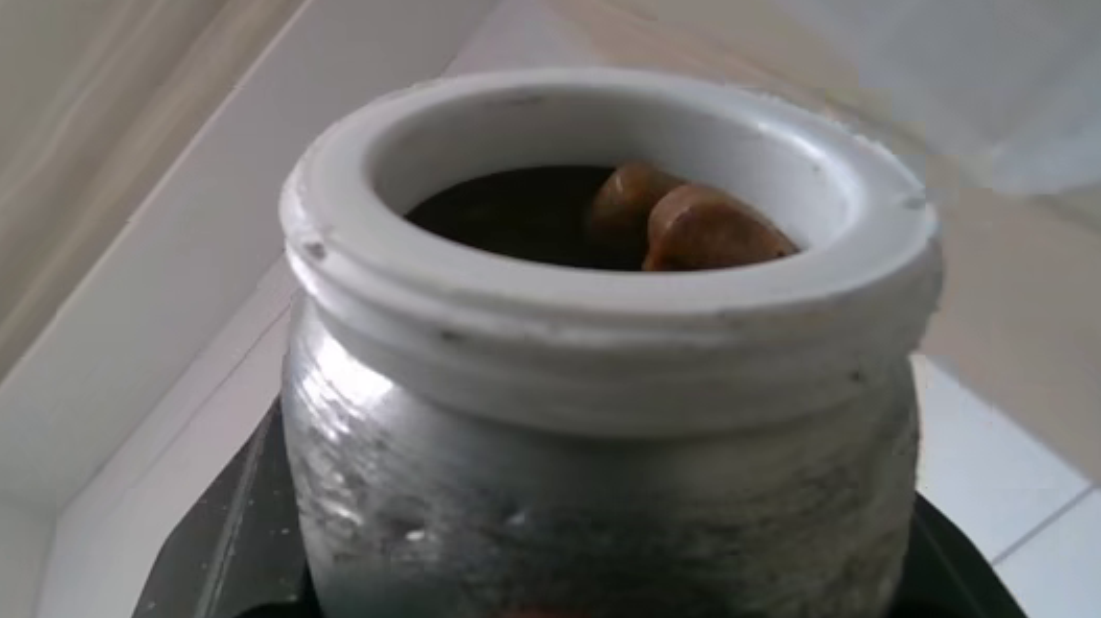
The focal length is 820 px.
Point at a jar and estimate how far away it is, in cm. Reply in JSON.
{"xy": [496, 468], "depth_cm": 5.3}
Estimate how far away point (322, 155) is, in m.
0.059
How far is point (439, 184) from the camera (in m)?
0.065
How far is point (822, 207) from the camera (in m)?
0.060
